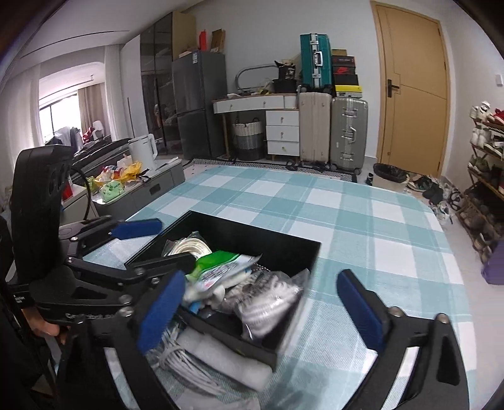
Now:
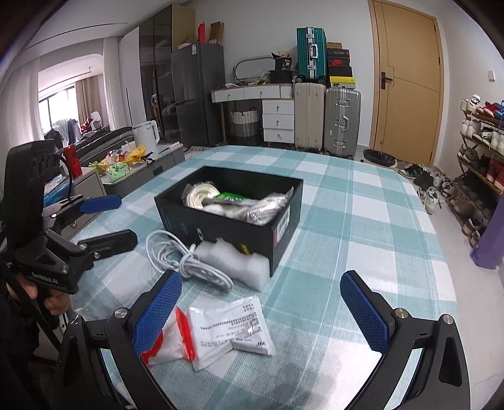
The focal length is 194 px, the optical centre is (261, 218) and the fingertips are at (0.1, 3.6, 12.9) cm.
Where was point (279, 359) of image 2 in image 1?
out of view
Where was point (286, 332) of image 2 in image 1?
out of view
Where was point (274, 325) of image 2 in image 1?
out of view
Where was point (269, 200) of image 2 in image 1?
[275, 297]
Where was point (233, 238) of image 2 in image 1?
[225, 343]
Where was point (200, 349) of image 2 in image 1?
out of view
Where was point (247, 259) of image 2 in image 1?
[243, 366]
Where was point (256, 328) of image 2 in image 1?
out of view
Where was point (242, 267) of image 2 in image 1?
[237, 374]
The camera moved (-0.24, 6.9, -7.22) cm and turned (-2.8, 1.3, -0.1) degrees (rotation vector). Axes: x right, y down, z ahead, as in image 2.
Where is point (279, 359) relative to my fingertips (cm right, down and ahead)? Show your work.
Match in image 1: out of view, so can't triangulate
Depth ≈ 14.0 cm
Right of the camera ≈ 1.6 cm
Down from the camera ≈ 12.7 cm
Offset = (right, down, depth) − fingertips = (1.6, 12.7, 14.0) − (0.1, 3.6, 12.9) = (1.5, 9.1, 1.1) cm
Between the fingers? no
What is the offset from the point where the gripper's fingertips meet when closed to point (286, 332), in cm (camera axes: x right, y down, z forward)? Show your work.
Match in image 1: out of view, so can't triangulate
Depth ≈ 16.2 cm
Right of the camera ≈ 2.4 cm
Down from the camera ≈ 11.0 cm
Offset = (right, down, depth) − fingertips = (2.4, 11.0, 16.2) − (0.1, 3.6, 12.9) = (2.3, 7.4, 3.3) cm
Between the fingers? no
